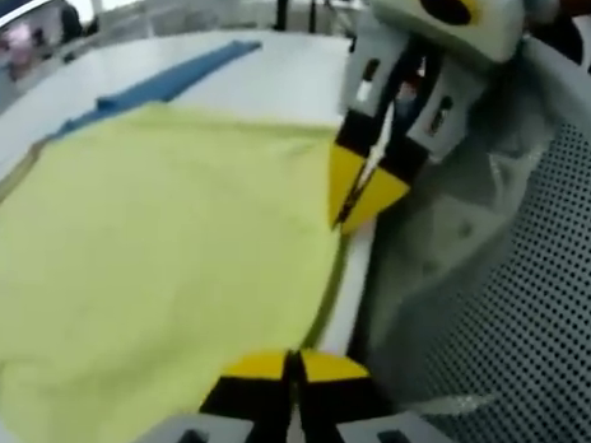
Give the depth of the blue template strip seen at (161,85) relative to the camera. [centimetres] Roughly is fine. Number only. 32
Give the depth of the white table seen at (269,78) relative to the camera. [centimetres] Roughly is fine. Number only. 33
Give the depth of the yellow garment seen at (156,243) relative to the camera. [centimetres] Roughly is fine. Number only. 16
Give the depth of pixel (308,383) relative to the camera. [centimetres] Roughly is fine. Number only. 8
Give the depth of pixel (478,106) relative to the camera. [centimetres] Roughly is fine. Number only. 11
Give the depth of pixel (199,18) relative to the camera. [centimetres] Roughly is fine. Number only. 245
